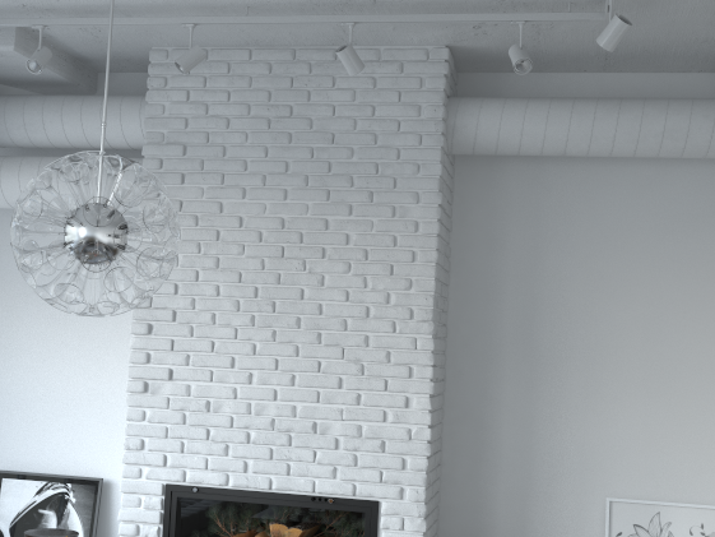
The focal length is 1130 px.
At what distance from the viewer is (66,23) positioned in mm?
5573

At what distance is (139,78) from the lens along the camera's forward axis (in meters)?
6.87

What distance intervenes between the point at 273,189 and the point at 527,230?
57.2 inches

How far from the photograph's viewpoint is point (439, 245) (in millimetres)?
5855

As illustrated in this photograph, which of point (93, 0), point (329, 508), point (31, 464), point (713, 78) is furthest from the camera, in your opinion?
point (31, 464)

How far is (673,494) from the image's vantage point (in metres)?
6.11

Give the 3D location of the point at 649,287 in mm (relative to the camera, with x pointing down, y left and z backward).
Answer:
(104, -1595, -6216)

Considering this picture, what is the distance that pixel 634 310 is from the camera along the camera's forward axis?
622 cm

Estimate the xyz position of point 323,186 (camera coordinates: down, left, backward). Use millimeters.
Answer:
(-434, 184, -6002)

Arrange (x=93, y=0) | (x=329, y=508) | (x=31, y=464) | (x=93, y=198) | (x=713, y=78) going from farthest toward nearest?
(x=31, y=464) > (x=713, y=78) > (x=329, y=508) > (x=93, y=0) > (x=93, y=198)

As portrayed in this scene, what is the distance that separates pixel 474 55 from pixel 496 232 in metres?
1.00

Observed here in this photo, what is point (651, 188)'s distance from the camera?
6255 mm

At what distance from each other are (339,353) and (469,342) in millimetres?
865

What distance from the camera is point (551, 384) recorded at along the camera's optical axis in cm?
627

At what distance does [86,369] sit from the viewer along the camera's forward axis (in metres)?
6.79

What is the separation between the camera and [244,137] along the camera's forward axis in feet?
20.0

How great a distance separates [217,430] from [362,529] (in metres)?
0.93

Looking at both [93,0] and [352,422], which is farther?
[352,422]

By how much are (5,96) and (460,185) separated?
8.88ft

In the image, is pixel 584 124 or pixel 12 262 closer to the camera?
pixel 584 124

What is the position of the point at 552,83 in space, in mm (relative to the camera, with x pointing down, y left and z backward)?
(-1044, -1100, -6401)

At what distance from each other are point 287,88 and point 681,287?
239cm
